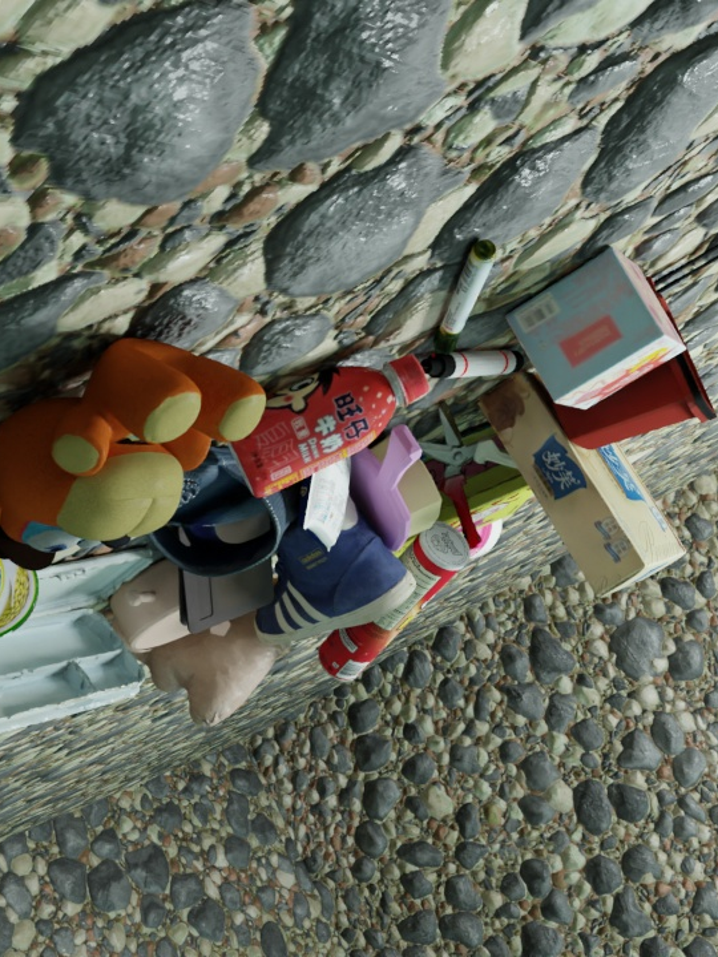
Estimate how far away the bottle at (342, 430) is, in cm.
81.3
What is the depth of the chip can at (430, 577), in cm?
119.2
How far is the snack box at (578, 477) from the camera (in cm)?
112.6
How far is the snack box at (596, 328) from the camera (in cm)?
91.2
